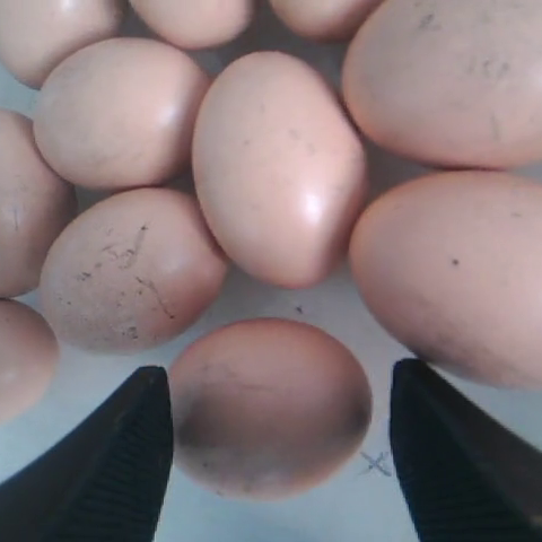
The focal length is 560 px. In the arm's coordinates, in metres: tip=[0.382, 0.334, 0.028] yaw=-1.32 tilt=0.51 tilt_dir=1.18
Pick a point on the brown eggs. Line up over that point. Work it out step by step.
Brown eggs: pixel (268, 412)
Spot straight below the gripper: (280, 405)
Offset right in the image ≈ 0.000 m
Offset up in the image ≈ 0.002 m
Image right, in the arm's axes = (cos(yaw), sin(yaw)) = (cos(-1.32), sin(-1.32)) = (0.248, -0.969)
Image up, in the arm's axes = (-sin(yaw), cos(yaw)) = (0.969, 0.248)
Move = offset right · image right + offset up · image up = 0.000 · (0.248, -0.969) + 0.002 · (0.969, 0.248) = (0.002, 0.000) m
New position = tip + move = (0.382, 0.334) + (0.002, 0.000) = (0.384, 0.334) m
Distance to move = √(0.002² + 0.000²) = 0.002 m
Already lined up (within 0.02 m)? 0.002 < 0.02, so yes
